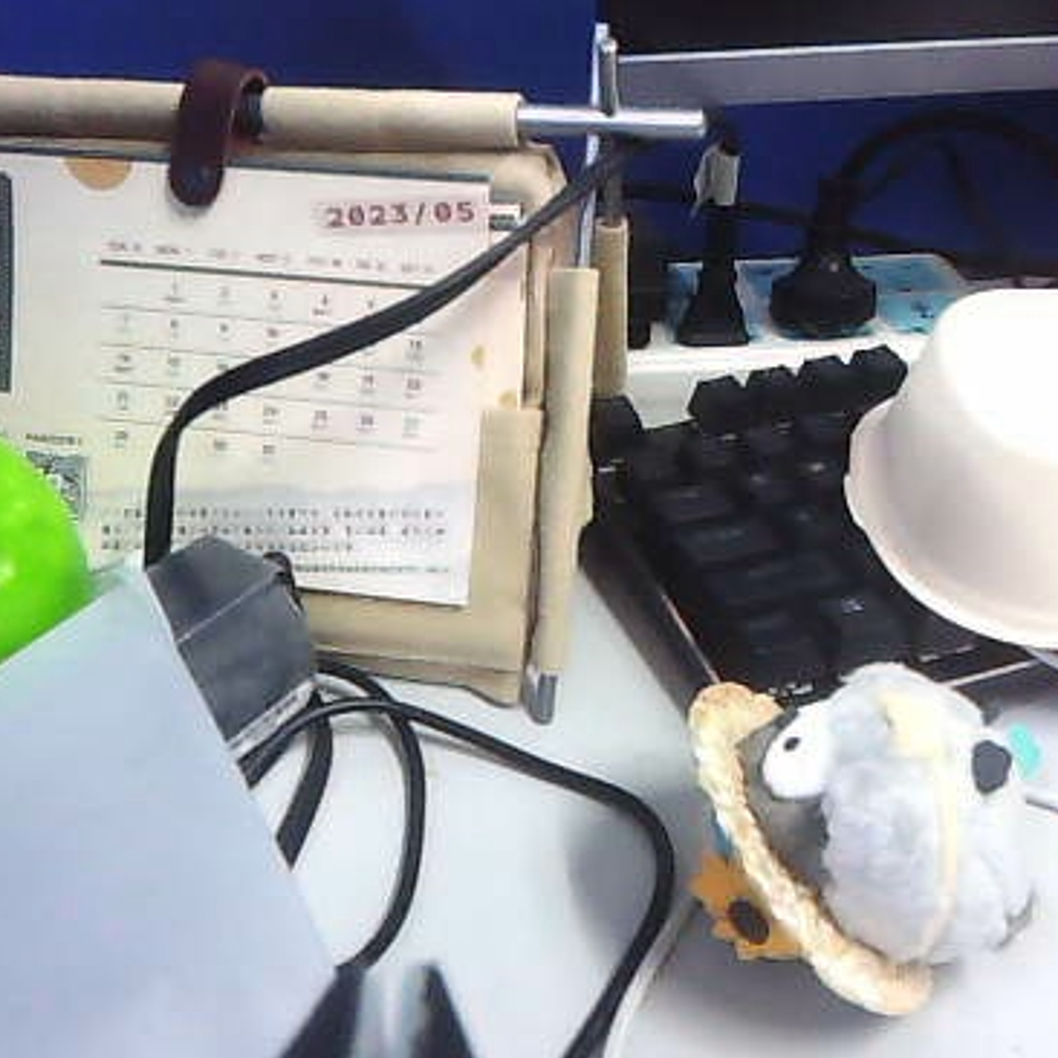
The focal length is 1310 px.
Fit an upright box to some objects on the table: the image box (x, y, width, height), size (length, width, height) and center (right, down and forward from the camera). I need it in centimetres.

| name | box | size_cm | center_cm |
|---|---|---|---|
| gray plush toy | [740, 665, 292, 298] | [4.5, 4.4, 6.4] | [7.0, 6.9, 27.1] |

